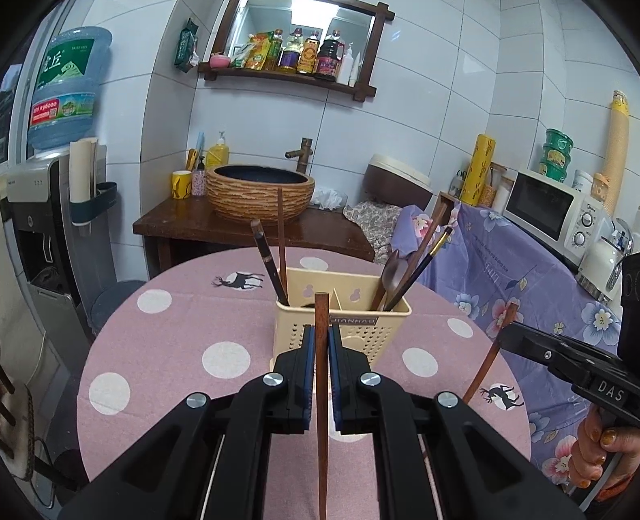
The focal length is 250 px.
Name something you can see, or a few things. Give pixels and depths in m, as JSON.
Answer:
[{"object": "round table", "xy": [167, 320], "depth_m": 0.347}, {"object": "cream caddy", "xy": [350, 323], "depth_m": 0.237}, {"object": "brown chopstick", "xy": [322, 401], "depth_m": 0.117}]

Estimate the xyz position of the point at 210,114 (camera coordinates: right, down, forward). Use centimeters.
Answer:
(-47.6, -64.2, 87.5)

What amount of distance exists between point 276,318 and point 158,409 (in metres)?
0.202

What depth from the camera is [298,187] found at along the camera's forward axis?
2.373 ft

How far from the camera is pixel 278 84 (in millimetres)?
860

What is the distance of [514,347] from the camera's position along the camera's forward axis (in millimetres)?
115

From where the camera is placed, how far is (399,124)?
1.001 m

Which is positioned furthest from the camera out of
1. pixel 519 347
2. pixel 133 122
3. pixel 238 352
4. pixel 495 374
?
pixel 133 122

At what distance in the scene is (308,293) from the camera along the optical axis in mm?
292

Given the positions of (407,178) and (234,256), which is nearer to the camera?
(234,256)

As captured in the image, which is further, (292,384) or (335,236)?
(335,236)

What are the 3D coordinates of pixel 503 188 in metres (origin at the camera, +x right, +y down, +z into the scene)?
(0.820, -0.328, 0.857)

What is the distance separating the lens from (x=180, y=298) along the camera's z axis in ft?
1.316

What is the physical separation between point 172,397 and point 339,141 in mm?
1086

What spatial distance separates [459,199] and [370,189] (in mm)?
479

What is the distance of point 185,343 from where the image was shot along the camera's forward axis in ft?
1.045

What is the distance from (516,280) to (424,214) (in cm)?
41.6

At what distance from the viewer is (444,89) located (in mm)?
910
